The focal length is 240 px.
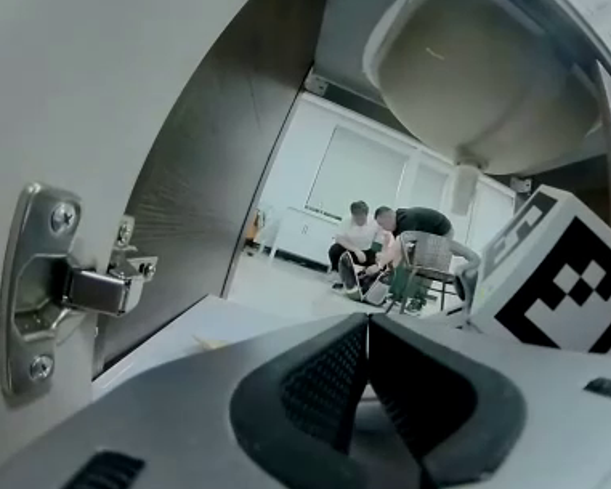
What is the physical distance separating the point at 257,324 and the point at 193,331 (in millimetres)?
101

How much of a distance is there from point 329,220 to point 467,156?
3.14m

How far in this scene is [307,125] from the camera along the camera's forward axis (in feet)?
12.81

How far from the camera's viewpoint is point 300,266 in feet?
11.29

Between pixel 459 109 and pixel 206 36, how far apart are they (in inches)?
15.41

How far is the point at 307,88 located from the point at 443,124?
348 mm

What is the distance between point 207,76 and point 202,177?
9.4 cm

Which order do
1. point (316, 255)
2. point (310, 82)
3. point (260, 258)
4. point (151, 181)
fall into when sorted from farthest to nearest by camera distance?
1. point (316, 255)
2. point (260, 258)
3. point (310, 82)
4. point (151, 181)

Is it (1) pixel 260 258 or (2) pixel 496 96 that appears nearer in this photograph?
(2) pixel 496 96

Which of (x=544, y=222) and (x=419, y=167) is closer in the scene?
(x=544, y=222)

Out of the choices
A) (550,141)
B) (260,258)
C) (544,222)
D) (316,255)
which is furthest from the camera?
(316,255)

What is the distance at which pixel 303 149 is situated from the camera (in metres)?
3.93

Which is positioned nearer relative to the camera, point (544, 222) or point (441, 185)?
point (544, 222)

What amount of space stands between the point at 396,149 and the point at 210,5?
467.1 cm

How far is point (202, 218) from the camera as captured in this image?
25.6cm

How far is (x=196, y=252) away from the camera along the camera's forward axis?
0.27 m

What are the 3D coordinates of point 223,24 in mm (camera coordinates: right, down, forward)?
(-44, -98, 86)

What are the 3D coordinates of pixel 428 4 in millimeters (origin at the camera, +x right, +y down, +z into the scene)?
(165, -351, 216)

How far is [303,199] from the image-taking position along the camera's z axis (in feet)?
13.06

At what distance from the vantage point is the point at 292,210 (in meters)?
3.48

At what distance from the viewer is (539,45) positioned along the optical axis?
0.542 feet

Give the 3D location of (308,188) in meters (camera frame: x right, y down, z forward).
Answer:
(0.038, -0.926, 3.980)

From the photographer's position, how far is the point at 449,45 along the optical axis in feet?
0.76
